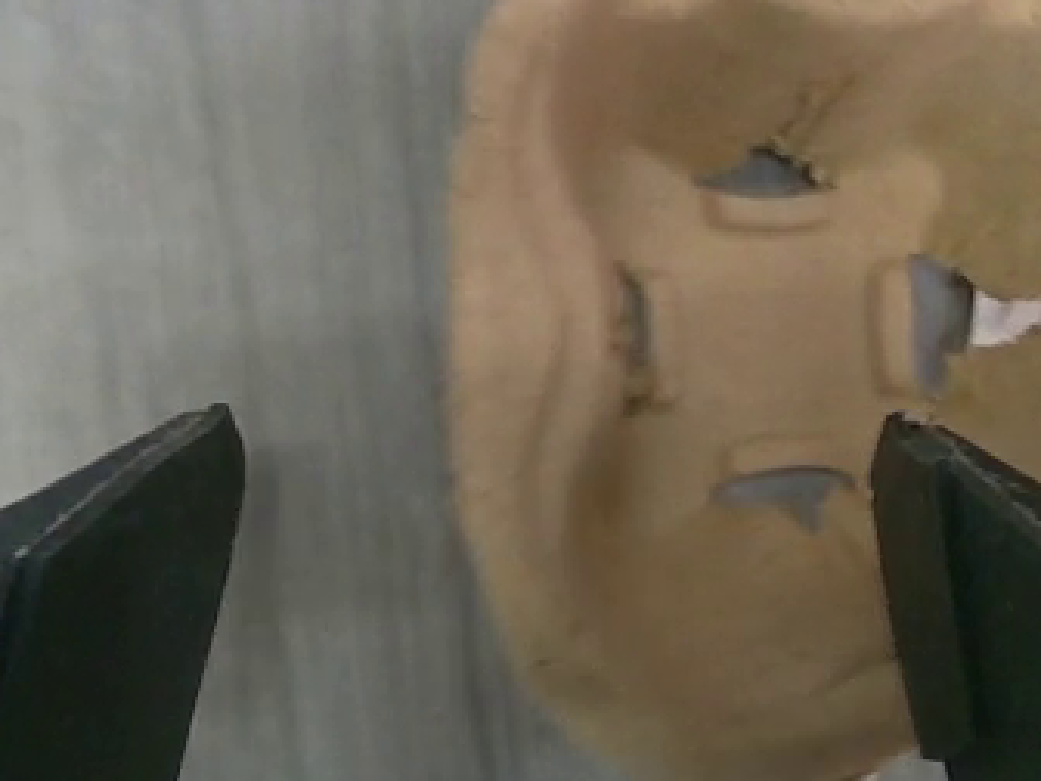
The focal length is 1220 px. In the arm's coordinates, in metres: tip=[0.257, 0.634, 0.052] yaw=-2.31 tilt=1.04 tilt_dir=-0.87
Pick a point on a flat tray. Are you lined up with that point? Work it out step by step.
Flat tray: pixel (856, 342)
Spot straight below the gripper: (558, 455)
Offset right in the image: about 0.049 m
Offset up in the image: about 0.018 m
Image right, in the arm's axes = (cos(yaw), sin(yaw)) = (cos(-2.31), sin(-2.31)) = (-0.674, -0.739)
Image up, in the arm's axes = (-sin(yaw), cos(yaw)) = (0.739, -0.674)
Move = offset right * image right + offset up * image up = 0.049 * (-0.674, -0.739) + 0.018 * (0.739, -0.674) = (-0.020, -0.048) m
Target = tip + move = (0.257, 0.634) + (-0.020, -0.048) = (0.237, 0.586) m
Distance to move = sqrt((-0.020)^2 + (-0.048)^2) = 0.052 m
Lined up (within 0.02 m)? 0.052 >= 0.02, so no
